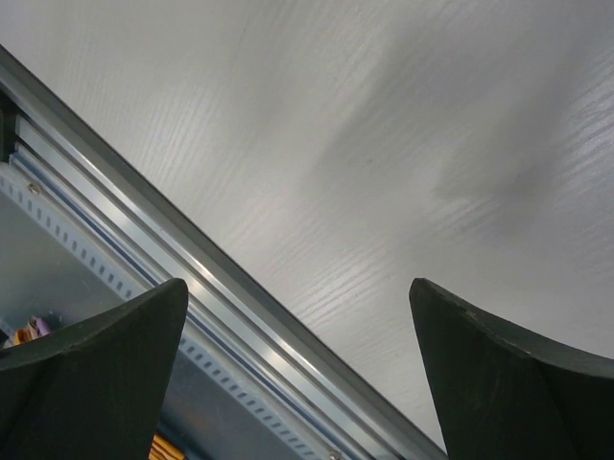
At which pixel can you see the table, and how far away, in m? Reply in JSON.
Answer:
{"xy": [384, 144], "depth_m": 0.167}

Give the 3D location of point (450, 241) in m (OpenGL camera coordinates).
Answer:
(0.069, -0.004, -0.179)

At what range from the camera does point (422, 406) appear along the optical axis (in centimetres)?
25.6

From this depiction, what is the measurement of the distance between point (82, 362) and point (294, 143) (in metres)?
0.137

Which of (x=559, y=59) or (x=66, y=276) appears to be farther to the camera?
(x=66, y=276)

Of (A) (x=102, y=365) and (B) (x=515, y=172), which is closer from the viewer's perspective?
(A) (x=102, y=365)

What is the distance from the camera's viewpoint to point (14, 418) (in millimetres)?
60

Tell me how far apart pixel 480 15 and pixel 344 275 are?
0.142 m

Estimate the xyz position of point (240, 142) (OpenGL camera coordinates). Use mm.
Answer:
(-36, 49, -202)

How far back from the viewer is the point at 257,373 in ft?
1.071

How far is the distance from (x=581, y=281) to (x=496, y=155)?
6.9 centimetres

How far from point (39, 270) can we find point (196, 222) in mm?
277

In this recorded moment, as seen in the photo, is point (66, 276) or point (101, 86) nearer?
point (101, 86)

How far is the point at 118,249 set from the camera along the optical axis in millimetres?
318

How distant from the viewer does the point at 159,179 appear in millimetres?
249

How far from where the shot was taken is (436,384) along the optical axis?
12.0cm

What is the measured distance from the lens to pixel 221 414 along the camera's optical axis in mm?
405

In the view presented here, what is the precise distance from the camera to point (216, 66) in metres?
0.183

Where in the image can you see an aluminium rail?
(192, 278)
